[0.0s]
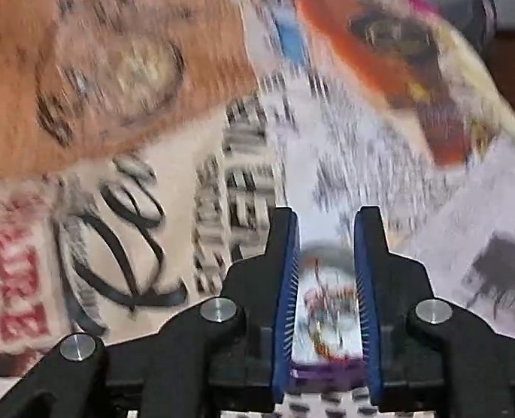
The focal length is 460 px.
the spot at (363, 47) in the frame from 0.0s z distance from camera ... 70.2 centimeters
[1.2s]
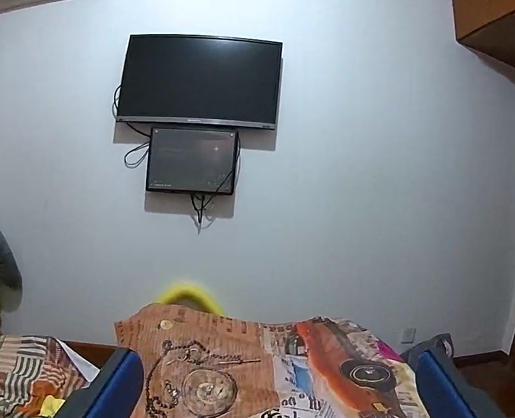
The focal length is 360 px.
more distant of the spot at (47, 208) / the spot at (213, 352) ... the spot at (47, 208)
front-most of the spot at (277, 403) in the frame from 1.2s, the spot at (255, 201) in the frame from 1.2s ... the spot at (277, 403) in the frame from 1.2s
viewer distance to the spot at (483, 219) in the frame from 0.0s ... 36.6 centimeters
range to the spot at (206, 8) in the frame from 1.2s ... 161.3 centimeters
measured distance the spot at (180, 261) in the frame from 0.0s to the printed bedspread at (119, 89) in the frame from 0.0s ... 33.8 centimeters
